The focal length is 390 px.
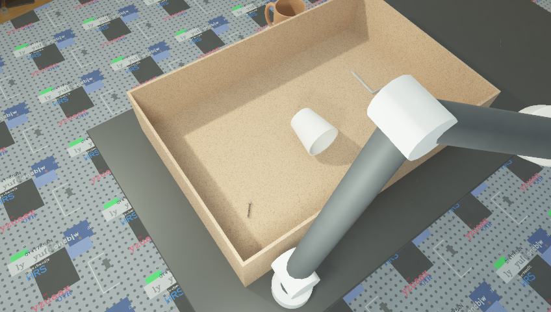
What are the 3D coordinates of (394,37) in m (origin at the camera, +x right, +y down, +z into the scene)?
(0.279, -0.279, 0.928)

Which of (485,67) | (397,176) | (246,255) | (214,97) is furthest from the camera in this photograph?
(485,67)

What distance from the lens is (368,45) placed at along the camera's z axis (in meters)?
0.995

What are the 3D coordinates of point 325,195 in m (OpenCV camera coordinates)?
(0.098, 0.077, 0.767)

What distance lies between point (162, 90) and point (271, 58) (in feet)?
0.904

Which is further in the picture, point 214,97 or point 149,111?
point 214,97

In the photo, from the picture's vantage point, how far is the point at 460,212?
165.0 cm

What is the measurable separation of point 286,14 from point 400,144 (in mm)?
708

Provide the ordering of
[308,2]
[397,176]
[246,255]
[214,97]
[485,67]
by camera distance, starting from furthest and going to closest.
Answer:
[308,2] → [485,67] → [214,97] → [397,176] → [246,255]

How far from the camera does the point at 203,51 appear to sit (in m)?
2.101

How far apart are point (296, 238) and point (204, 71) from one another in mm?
399

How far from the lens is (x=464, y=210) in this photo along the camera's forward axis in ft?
5.425

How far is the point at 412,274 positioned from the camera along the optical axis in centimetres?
150.4

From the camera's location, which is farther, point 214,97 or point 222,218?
point 214,97

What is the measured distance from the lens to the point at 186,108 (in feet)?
2.844

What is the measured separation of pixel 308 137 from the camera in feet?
2.517

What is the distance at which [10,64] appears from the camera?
2.006m

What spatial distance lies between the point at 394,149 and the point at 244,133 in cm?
51.7

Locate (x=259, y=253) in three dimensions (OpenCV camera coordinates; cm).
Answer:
(-2.4, 14.5, 58.2)

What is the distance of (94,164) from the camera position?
1712 millimetres

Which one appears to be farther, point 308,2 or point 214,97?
point 308,2

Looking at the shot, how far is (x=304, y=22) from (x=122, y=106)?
127.4 cm

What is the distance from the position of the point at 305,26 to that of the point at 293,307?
60.9 centimetres
